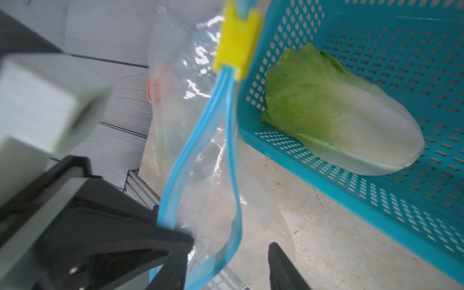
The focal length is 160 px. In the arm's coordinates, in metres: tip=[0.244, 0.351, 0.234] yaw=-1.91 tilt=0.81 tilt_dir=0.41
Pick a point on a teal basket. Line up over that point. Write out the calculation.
Teal basket: at (397, 41)
Going straight down, the gripper lands at: (306, 196)
Error right in the image: about 0.118 m
Error up in the image: about 0.200 m
Image right, in the arm's axes = (cos(yaw), sin(yaw)) = (cos(-1.91), sin(-1.91)) = (-0.333, -0.943)
Image up, in the arm's axes = (-sin(yaw), cos(yaw)) = (0.943, -0.333)
Move = error right * image right + error up * image up = 0.118 * (-0.333, -0.943) + 0.200 * (0.943, -0.333) = (0.149, -0.178) m
New position = tip + move = (0.244, 0.351) + (0.149, -0.178) = (0.393, 0.173) m
Length of the move = sqrt(0.149^2 + (-0.178)^2) = 0.232 m
Lined up already (within 0.02 m)? 0.232 >= 0.02, so no
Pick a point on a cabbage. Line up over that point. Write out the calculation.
Cabbage: at (350, 124)
Going straight down, the gripper lands at: (306, 196)
Error right in the image: about 0.062 m
Error up in the image: about 0.086 m
Image right, in the arm's axes = (cos(yaw), sin(yaw)) = (cos(-1.91), sin(-1.91)) = (-0.333, -0.943)
Image up, in the arm's axes = (-sin(yaw), cos(yaw)) = (0.943, -0.333)
Move = error right * image right + error up * image up = 0.062 * (-0.333, -0.943) + 0.086 * (0.943, -0.333) = (0.060, -0.087) m
New position = tip + move = (0.244, 0.351) + (0.060, -0.087) = (0.304, 0.264) m
Length of the move = sqrt(0.060^2 + (-0.087)^2) = 0.106 m
Lined up already (within 0.02 m)? 0.106 >= 0.02, so no
